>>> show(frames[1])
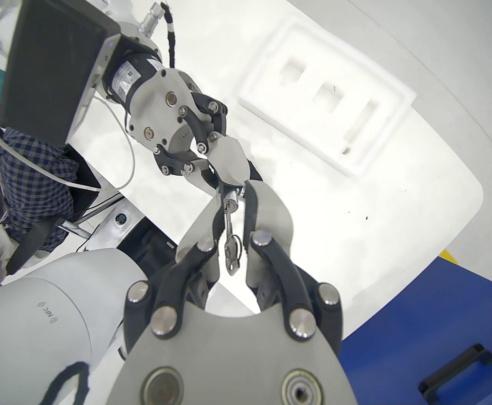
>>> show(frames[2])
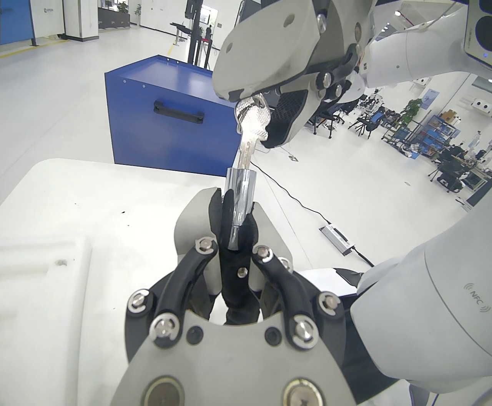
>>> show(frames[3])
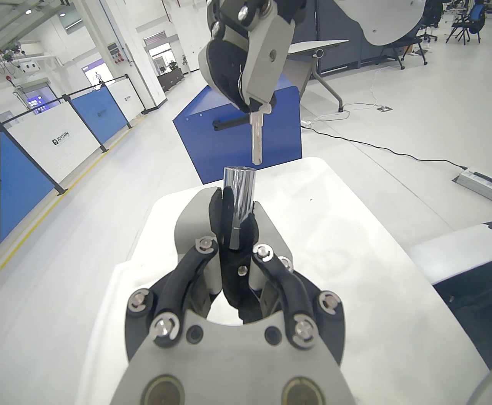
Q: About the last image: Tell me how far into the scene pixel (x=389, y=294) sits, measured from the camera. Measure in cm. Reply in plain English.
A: Maybe 27.3cm.
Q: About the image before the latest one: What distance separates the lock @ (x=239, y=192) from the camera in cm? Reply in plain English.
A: It's roughly 11.1cm from the lens.
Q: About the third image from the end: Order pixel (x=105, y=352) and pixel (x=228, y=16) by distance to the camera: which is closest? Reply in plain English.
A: The nearer one is pixel (x=105, y=352).
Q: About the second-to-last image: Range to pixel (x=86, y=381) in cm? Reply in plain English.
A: Maybe 21.0cm.
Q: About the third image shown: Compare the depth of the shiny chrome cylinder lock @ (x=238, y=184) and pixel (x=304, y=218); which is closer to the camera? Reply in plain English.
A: The shiny chrome cylinder lock @ (x=238, y=184) is the nearer one.
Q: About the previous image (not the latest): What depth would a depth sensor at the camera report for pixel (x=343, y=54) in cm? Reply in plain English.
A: It's 10.3cm away.
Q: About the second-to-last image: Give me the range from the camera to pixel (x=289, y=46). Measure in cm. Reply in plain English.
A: 7.5cm.
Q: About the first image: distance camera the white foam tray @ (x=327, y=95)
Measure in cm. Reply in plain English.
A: Roughly 36.7cm from the viewpoint.
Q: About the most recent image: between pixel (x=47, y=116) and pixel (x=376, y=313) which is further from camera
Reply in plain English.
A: Looks like pixel (x=47, y=116).
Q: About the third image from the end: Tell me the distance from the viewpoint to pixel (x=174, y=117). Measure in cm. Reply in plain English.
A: It's roughly 15.7cm from the lens.
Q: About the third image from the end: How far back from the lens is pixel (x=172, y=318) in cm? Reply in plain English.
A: 5.6cm.
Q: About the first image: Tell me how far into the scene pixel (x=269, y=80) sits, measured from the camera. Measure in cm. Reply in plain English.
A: 37.2cm or so.
